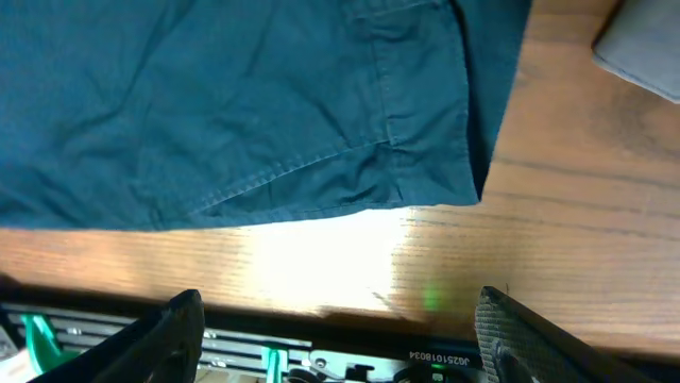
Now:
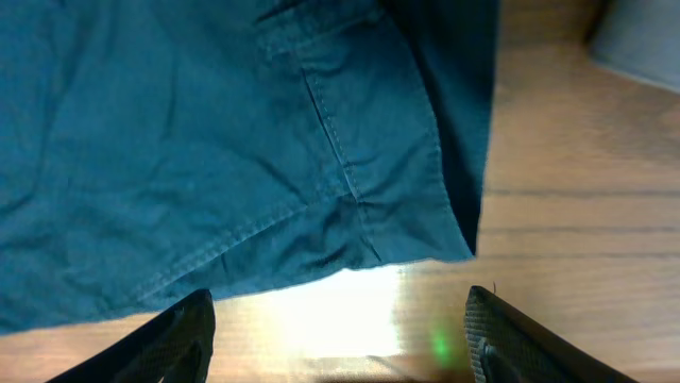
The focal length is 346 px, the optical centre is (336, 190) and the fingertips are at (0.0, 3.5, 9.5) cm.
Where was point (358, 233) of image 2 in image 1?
[389, 175]
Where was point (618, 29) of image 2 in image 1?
[619, 37]
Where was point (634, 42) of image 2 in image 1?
[628, 49]
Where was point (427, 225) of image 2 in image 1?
[447, 172]
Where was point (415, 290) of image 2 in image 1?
[421, 237]
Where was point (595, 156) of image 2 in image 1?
[586, 142]
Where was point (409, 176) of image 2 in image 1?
[439, 131]
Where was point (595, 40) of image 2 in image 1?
[600, 45]
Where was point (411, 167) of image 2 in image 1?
[442, 124]
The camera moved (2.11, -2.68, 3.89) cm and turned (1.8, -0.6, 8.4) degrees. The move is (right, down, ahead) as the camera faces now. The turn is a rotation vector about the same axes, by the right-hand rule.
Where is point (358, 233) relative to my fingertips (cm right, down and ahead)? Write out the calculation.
Same point in image 1: (389, 175)
Lens distortion: small
Corrected for the turn = (389, 175) rotated by (-1.8, 0.6, -8.4) degrees = (391, 178)
Parallax in y = 178 - 233 = -55 px
Pixels from centre = 178 - 190 = -12 px
Depth = (focal length * move down - pixels from centre * move ahead) / parallax = (346 * (-2.68) - (-12) * 3.89) / (-55) = (-927.28 - (-46.68)) / (-55) = -880.6 / (-55) = 16.0 cm
Right of the camera = (x - centre x) * depth / focal length = (358 - 336) * 16.0 / 346 = 1.0 cm
Down from the camera = (y - centre y) * depth / focal length = (233 - 190) * 16.0 / 346 = 2.0 cm
Offset = (right, down, depth) - fingertips = (1.0, 2.0, 16.0) - (0.0, 3.5, 9.5) = (1.0, -1.5, 6.5) cm
Would closing now pinch that exact spot? no
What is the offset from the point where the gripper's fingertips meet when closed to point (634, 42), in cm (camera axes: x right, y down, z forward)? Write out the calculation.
Same point in image 1: (628, 49)
Lens distortion: small
Corrected for the turn = (628, 49) rotated by (-1.8, 0.6, -8.4) degrees = (607, 19)
Parallax in x = 607 - 634 = -27 px
Pixels from centre = 607 - 336 = 271 px
Depth = (focal length * move right - pixels from centre * move ahead) / parallax = (346 * 2.11 - 271 * 3.89) / (-27) = (730.06 - 1054.19) / (-27) = -324.13 / (-27) = 12.0 cm
Right of the camera ≈ 10.5 cm
Down from the camera ≈ -5.1 cm
Offset = (right, down, depth) - fingertips = (10.5, -5.1, 12.0) - (0.0, 3.5, 9.5) = (10.5, -8.6, 2.5) cm
Would closing now pinch that exact spot? no
